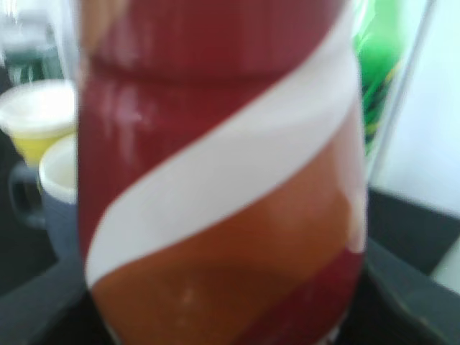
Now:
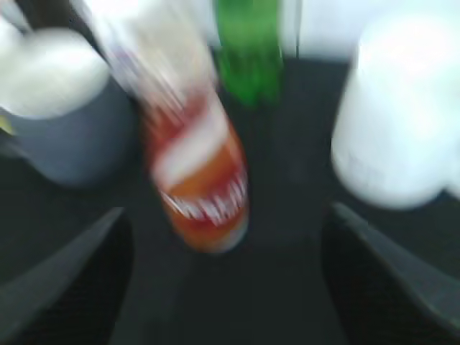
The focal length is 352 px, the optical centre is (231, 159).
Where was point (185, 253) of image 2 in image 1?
out of view
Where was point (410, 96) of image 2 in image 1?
out of view
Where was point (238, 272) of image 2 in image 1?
out of view
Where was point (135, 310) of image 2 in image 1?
out of view
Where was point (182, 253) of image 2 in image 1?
out of view
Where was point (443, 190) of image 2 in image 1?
out of view
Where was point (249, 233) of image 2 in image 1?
out of view
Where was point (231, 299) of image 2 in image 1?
out of view
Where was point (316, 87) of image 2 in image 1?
[414, 211]
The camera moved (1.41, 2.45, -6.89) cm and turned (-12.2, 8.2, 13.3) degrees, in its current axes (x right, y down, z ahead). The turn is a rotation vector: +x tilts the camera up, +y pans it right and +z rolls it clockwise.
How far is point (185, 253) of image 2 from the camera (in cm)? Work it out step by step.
Match in image 1: out of view, so can't triangulate
Depth by eye ≈ 27.7 cm
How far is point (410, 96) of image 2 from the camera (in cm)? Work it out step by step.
Match in image 1: out of view, so can't triangulate
Depth by eye ≈ 21.2 cm
